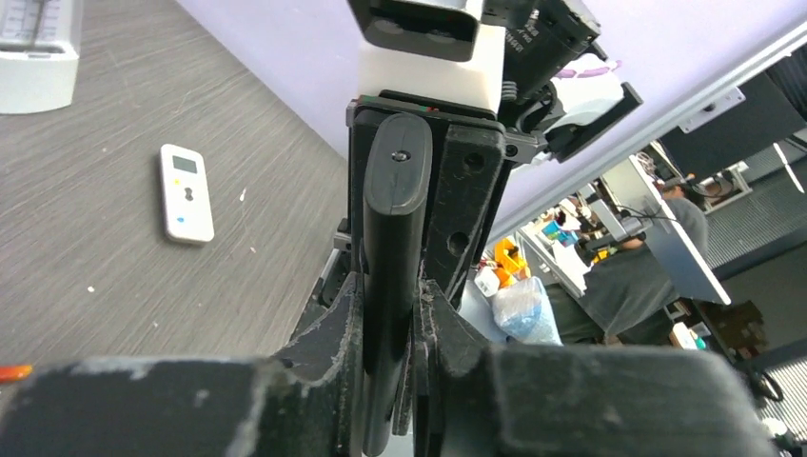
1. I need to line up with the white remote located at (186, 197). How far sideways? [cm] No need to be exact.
24 cm left
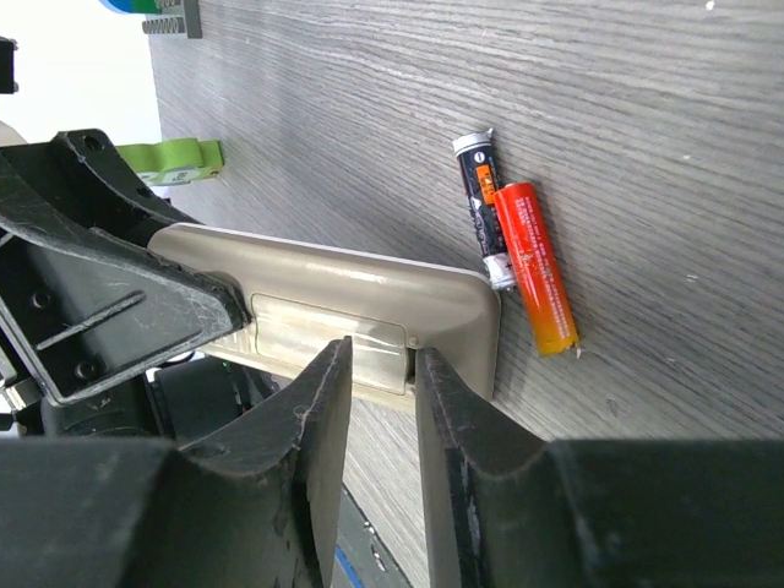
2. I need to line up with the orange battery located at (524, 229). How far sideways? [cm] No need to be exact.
4 cm right
